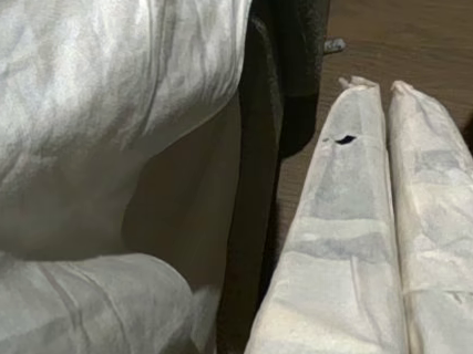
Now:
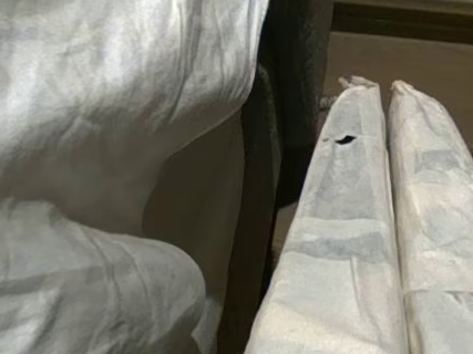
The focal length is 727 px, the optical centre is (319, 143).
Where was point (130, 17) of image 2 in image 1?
[86, 16]
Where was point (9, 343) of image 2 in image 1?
out of view
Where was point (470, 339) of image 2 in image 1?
on the gripper
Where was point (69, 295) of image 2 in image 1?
out of view
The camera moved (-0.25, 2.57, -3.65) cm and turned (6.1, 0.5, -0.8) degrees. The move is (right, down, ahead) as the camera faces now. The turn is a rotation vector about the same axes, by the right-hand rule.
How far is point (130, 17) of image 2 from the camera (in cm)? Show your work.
In image 1: (86, 16)
Lens distortion: small
With the camera's turn undone = (86, 16) rotated by (-6.1, -0.5, 0.8) degrees = (83, 91)
Disparity in y = 91 − 17 = 74 px
Pixels from centre = 91 − 143 = -52 px
Depth = (focal length × move down − pixels from centre × move ahead) ÷ disparity = (727 × 2.57 − (-52) × (-3.65)) ÷ 74 = (1868.39 − 189.8) ÷ 74 = 1678.59 ÷ 74 = 22.7 cm
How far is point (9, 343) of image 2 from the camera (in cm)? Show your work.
In image 1: out of view, so can't triangulate
Depth by eye ≈ 17.9 cm
